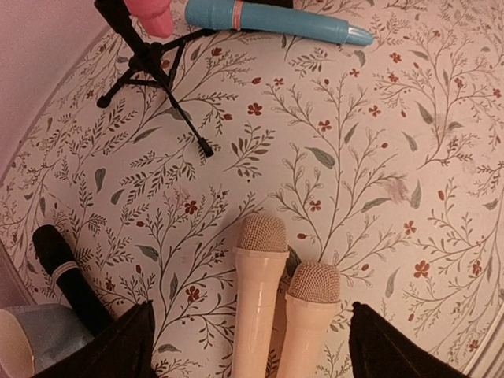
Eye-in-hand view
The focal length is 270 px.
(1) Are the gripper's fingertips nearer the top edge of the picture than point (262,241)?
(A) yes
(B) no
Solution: B
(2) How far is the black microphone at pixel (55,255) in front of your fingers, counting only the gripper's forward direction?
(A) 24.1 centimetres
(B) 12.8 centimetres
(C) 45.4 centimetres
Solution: B
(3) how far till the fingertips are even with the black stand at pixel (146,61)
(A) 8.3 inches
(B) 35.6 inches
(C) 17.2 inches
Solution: A
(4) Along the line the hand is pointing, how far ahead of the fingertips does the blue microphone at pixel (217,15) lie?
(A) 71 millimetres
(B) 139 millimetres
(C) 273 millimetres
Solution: C
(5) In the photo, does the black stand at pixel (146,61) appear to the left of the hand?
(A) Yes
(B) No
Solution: A
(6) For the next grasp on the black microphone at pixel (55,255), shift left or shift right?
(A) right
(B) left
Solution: B
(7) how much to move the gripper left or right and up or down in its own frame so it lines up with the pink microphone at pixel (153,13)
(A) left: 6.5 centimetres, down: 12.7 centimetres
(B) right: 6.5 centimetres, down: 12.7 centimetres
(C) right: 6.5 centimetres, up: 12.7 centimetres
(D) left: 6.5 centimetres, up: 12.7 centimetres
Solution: D
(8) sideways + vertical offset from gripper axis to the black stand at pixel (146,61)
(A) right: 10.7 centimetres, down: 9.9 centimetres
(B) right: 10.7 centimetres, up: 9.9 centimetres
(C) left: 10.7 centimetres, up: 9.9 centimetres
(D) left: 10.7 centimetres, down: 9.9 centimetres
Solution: C
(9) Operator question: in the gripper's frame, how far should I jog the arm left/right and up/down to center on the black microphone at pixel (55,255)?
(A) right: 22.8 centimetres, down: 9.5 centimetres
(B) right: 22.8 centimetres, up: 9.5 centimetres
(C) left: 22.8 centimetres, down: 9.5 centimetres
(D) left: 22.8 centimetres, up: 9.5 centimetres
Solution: C
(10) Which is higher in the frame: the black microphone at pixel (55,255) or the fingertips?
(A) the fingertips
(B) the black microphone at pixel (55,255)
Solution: B
